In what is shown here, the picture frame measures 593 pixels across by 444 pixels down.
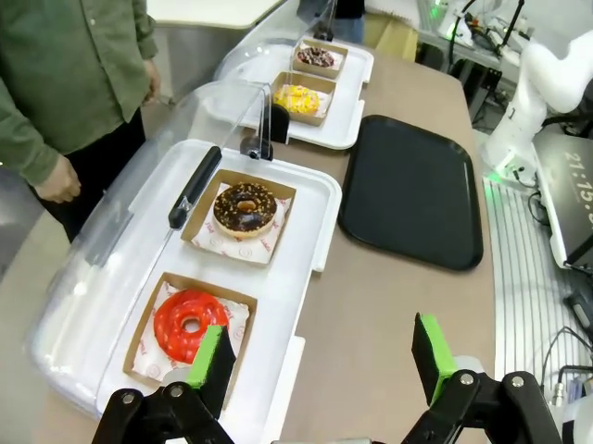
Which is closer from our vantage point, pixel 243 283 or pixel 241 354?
pixel 241 354

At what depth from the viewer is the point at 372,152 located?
2.112 feet

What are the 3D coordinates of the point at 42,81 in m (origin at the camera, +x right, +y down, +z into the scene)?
(-0.453, -0.259, 0.433)

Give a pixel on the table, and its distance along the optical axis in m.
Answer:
(389, 315), 0.454 m

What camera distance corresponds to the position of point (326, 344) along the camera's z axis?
42.1 cm

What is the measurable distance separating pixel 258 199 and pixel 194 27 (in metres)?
0.849

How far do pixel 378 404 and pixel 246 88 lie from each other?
1.452 feet

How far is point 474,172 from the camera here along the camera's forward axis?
64.3 centimetres

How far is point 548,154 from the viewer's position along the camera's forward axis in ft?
2.744

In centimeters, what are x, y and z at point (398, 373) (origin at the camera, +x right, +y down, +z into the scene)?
(13.7, 19.6, 40.6)

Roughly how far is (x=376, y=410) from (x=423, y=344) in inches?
12.61

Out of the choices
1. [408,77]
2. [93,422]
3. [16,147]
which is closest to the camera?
[93,422]

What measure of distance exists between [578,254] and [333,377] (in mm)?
661

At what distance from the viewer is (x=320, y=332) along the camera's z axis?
1.410 feet

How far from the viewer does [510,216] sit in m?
0.780

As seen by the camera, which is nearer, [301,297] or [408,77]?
[301,297]

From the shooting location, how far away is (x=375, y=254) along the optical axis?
0.509 meters

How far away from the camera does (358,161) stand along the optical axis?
62.3cm
